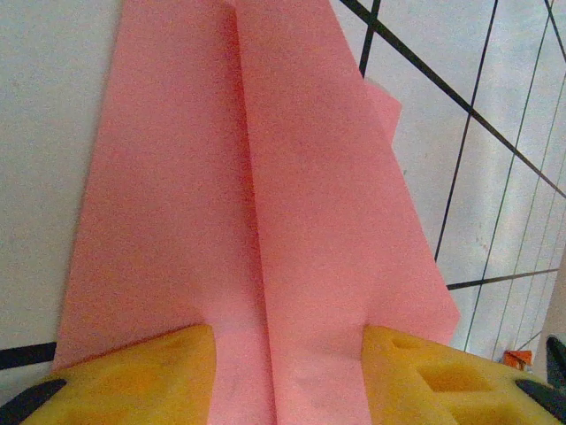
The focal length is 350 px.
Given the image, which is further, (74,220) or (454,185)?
(454,185)

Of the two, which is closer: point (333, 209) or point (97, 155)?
point (97, 155)

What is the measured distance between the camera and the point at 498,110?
8.44 inches

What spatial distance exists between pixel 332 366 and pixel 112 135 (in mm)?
93

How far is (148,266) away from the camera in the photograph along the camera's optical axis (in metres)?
0.08

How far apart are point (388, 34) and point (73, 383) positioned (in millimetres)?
135

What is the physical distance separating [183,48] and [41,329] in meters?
0.06

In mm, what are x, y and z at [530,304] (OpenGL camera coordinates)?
(307, -111, -428)

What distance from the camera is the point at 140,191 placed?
7.4cm

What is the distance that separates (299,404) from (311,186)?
7.4 cm

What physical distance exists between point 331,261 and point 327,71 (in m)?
0.06

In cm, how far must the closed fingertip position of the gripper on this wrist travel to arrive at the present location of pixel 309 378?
2.9

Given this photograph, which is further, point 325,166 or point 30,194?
point 325,166

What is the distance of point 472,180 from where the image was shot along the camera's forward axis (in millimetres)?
207

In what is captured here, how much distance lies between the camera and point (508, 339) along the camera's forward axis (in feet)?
1.23

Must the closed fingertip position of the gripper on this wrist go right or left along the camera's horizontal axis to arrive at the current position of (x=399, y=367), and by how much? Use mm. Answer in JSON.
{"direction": "right", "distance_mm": 22}

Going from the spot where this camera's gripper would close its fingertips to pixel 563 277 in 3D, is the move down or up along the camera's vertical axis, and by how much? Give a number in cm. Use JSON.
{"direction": "down", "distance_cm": 6.9}

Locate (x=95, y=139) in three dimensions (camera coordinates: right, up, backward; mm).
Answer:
(-36, 14, -66)

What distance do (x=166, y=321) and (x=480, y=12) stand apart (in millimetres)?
197

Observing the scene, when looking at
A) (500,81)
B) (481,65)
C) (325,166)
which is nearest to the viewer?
(325,166)

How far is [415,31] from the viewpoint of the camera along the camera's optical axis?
0.440 ft

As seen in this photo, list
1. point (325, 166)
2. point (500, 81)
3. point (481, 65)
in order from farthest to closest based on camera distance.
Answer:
point (500, 81) > point (481, 65) > point (325, 166)

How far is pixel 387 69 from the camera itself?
12.7 cm

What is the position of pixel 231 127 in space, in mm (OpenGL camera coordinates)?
(-12, 21, -86)

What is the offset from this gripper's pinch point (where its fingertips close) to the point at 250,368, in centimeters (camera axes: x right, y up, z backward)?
(-1.1, -1.3, -1.3)

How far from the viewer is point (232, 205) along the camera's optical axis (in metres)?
0.09

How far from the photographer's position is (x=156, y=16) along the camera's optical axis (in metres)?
0.07
